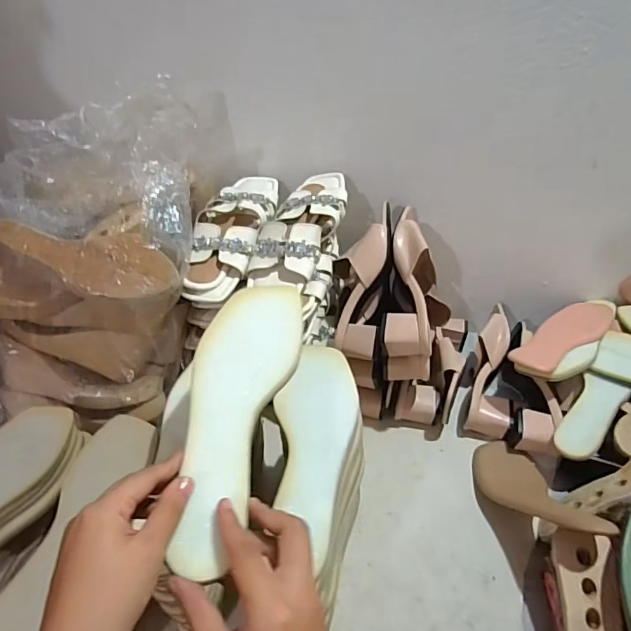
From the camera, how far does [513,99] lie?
2.058 feet

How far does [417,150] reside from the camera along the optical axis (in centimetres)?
70.3

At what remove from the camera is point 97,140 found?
0.579 m

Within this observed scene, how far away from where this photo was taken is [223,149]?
28.22 inches

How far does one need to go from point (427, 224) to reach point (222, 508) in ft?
1.952

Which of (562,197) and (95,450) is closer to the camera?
(95,450)

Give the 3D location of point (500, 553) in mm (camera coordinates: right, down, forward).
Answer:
(226, 291, 572)

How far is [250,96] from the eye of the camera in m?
0.689

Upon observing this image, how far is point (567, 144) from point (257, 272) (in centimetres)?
46.5

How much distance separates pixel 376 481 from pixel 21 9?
83.7 centimetres

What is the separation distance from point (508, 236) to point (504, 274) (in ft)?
0.230

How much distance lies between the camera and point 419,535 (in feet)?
1.950

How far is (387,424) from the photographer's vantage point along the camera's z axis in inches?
28.16

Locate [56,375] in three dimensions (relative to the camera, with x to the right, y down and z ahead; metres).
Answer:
(-0.325, 0.076, 0.586)

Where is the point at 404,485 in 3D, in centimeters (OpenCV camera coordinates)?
(12.3, 23.5, 64.6)

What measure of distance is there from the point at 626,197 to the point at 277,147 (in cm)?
51.8

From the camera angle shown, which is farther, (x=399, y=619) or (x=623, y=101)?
(x=623, y=101)

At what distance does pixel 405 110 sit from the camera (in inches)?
26.58

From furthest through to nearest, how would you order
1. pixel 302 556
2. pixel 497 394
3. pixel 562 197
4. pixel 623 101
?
pixel 497 394 → pixel 562 197 → pixel 623 101 → pixel 302 556

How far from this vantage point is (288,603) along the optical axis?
0.253 metres

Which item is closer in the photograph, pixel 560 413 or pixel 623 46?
pixel 623 46

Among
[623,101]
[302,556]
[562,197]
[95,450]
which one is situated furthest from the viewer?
[562,197]

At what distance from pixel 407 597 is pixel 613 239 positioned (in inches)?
23.13
